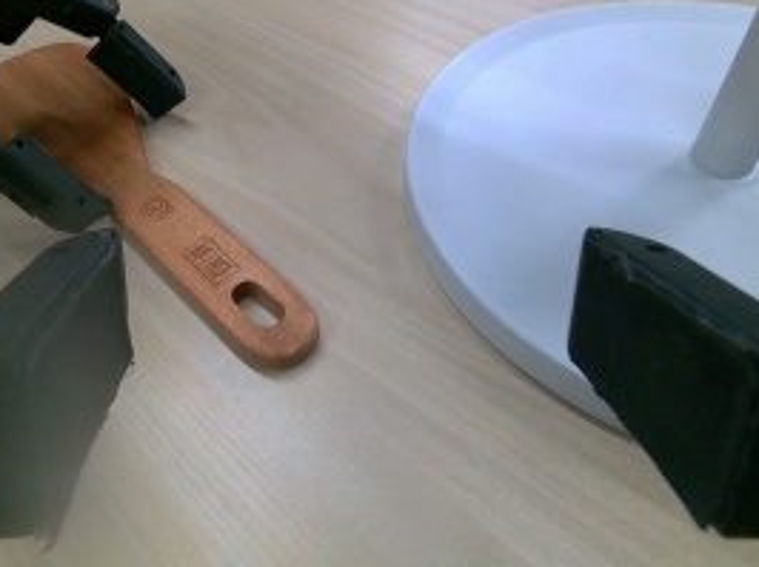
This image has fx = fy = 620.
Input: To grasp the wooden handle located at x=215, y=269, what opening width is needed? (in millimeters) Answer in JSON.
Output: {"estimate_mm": 24}
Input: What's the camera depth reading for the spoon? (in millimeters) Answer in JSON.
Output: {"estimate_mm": 270}
